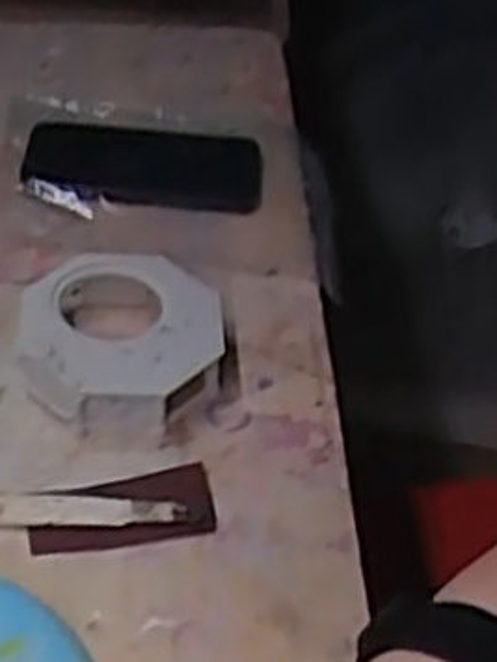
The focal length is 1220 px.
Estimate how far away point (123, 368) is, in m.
0.709
